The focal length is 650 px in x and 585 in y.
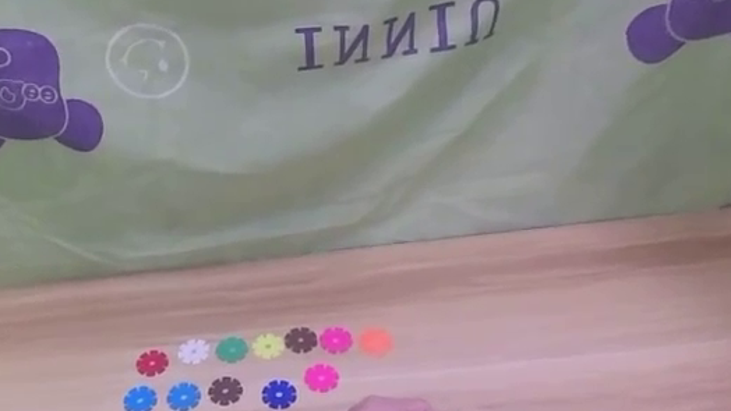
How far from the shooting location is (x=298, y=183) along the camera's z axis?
67.4 cm

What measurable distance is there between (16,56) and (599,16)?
0.514 metres

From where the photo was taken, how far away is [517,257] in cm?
76.0

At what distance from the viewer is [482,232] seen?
783 mm

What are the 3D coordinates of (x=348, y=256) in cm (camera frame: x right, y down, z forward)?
(-2.1, 6.5, 75.2)

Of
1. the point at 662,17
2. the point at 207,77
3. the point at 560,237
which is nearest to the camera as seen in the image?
the point at 207,77

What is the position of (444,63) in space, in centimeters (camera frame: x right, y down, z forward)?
(6.9, -14.4, 62.7)

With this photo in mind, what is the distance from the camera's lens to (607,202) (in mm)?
786

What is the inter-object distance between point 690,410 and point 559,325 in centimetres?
12.6

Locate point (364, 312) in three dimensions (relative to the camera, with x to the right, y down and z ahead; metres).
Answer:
(-0.003, 0.123, 0.685)

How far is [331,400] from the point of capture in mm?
600

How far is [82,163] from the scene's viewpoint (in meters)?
0.579

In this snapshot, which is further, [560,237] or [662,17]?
[560,237]

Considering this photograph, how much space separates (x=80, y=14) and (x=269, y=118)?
7.70 inches

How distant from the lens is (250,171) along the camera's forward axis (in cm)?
64.3

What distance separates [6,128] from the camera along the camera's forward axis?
533 mm

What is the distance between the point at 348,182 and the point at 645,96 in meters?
0.299

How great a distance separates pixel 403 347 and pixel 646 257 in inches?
11.55

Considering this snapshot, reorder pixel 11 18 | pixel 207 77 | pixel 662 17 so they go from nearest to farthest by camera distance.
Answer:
pixel 11 18, pixel 207 77, pixel 662 17

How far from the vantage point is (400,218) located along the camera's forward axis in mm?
751

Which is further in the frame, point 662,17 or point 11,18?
point 662,17

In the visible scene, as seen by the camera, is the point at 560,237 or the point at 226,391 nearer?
the point at 226,391

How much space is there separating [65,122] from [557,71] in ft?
1.519
